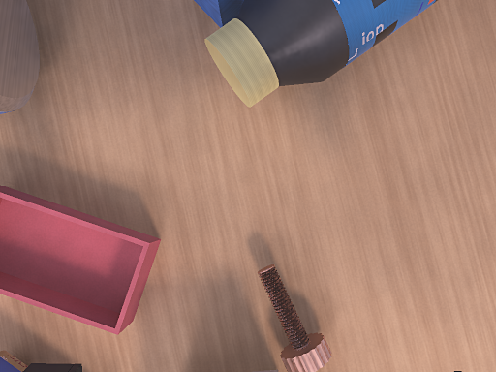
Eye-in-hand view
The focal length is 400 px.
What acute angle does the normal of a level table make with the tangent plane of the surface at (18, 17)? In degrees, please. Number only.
0
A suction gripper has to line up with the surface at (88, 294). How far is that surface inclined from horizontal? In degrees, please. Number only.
0
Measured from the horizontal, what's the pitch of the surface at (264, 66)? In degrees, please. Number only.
38
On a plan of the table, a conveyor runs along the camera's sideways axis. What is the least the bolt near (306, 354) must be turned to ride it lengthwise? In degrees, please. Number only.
65
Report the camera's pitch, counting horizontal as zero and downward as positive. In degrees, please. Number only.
87
